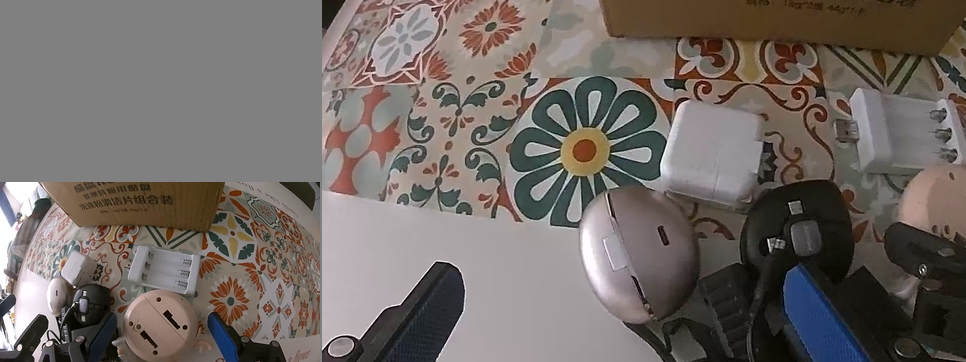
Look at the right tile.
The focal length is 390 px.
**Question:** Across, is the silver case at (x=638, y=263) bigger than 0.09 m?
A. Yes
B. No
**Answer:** B

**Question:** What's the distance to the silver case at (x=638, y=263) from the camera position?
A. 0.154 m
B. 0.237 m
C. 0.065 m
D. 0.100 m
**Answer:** A

